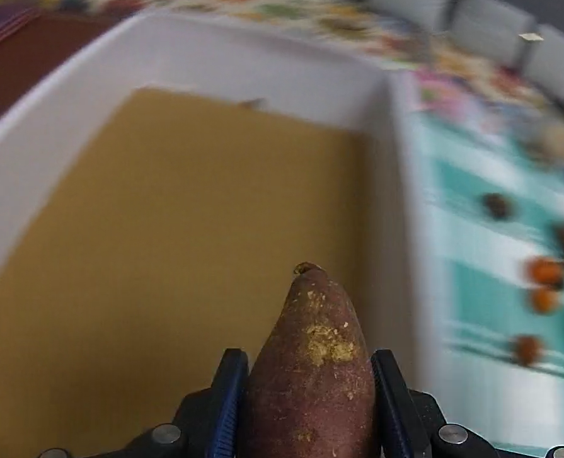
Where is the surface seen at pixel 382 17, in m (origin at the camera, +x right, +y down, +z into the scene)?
(0.317, -0.701, 1.118)

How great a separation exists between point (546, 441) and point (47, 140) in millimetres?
499

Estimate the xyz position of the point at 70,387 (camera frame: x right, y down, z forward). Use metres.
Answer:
(-0.138, 0.098, 0.210)

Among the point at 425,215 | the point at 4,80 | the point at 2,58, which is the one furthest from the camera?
the point at 2,58

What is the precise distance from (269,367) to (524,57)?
143.7 centimetres

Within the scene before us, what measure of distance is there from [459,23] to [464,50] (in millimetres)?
100

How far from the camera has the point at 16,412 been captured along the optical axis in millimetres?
187

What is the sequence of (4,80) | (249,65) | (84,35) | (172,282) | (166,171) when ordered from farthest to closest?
(84,35) → (4,80) → (249,65) → (166,171) → (172,282)

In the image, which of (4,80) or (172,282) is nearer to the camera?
(172,282)

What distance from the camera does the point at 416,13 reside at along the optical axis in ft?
3.631

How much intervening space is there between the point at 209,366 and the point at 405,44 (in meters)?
1.041

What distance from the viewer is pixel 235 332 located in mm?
262

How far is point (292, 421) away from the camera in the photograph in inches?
3.26

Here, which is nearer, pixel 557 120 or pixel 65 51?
pixel 557 120

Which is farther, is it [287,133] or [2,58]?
[2,58]

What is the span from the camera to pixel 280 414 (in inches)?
3.36

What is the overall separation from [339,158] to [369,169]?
35 millimetres

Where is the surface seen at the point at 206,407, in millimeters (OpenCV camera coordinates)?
(-19, 44, 88)

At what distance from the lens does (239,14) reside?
881 mm

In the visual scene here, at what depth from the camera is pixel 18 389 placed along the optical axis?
0.650ft

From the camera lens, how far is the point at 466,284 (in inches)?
13.39

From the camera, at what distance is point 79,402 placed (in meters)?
0.205

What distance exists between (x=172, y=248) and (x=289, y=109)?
0.236 metres
